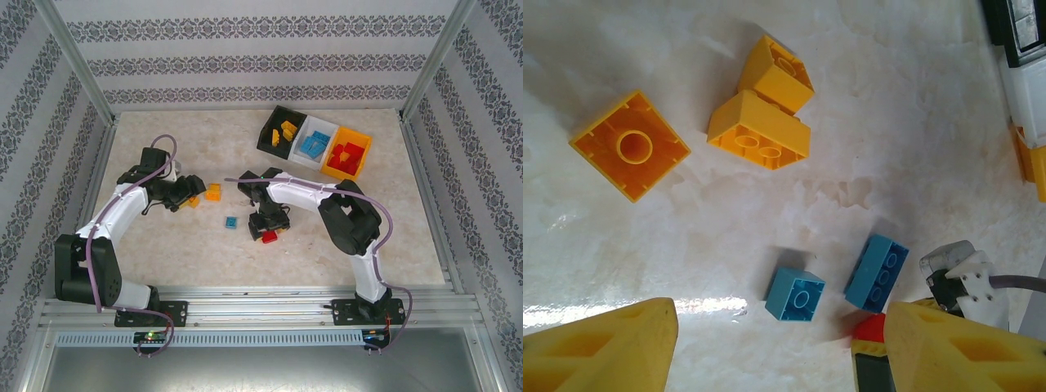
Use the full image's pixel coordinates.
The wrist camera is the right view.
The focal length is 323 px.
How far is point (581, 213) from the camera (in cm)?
15.5
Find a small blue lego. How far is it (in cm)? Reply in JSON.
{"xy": [795, 294], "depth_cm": 22.3}
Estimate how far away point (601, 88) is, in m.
0.148
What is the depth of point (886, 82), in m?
0.255
